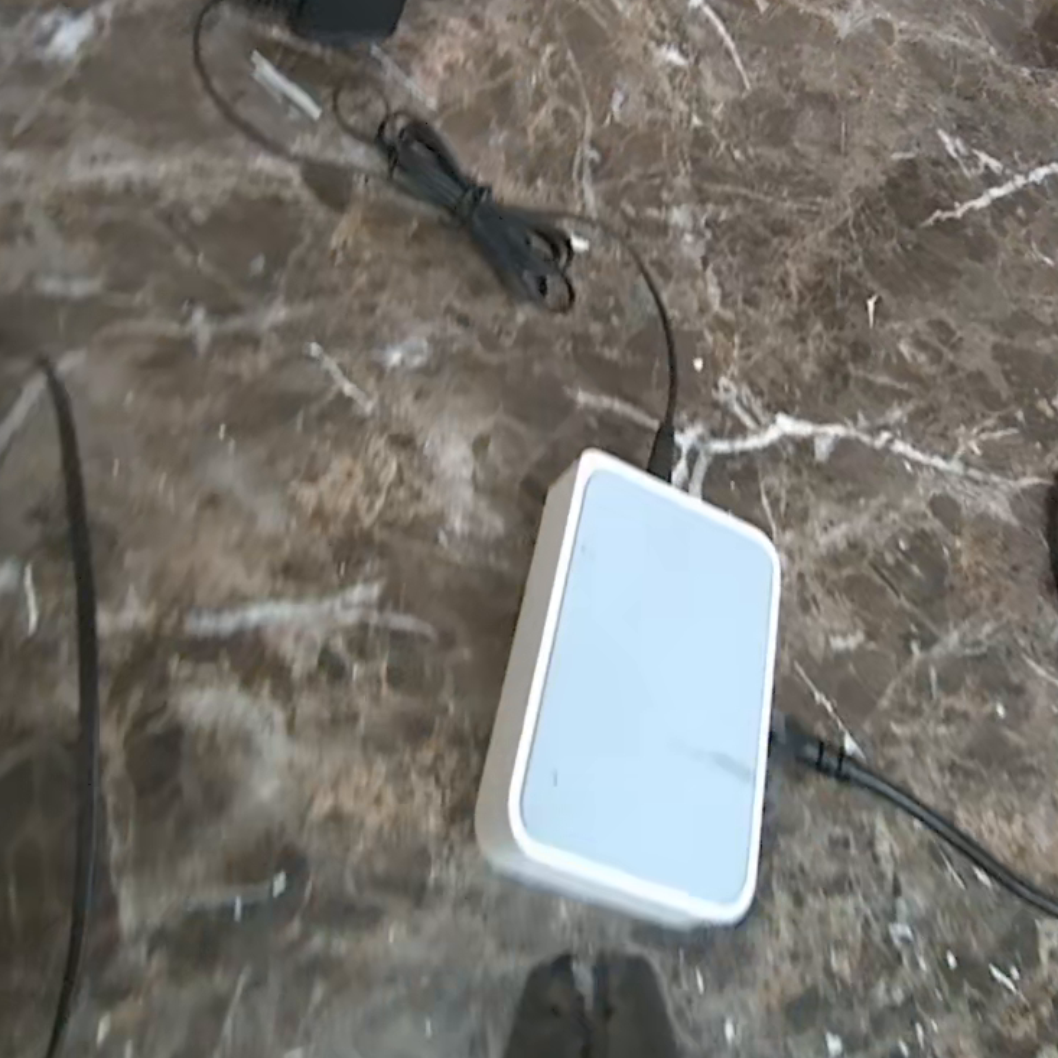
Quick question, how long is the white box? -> 106 mm
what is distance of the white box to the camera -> 244 mm
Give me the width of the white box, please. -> 73 mm
